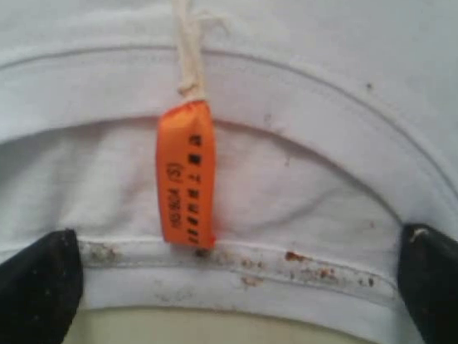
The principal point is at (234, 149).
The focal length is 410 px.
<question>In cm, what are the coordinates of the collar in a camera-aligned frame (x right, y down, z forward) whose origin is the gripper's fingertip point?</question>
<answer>(2.2, -4.5, -0.5)</answer>
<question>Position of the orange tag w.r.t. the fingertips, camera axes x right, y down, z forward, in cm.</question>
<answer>(-1.4, -2.5, -1.1)</answer>
